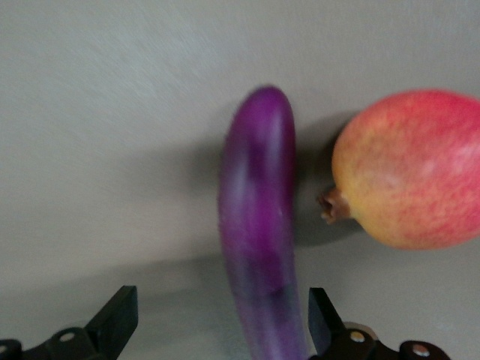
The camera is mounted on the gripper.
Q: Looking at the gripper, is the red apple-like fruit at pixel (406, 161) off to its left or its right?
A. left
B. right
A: B. right
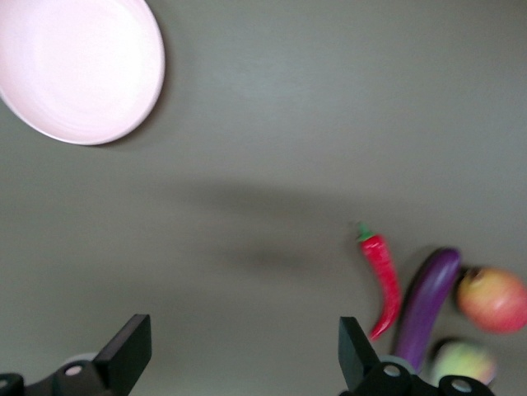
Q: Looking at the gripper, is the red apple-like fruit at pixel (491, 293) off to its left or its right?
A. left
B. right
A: B. right
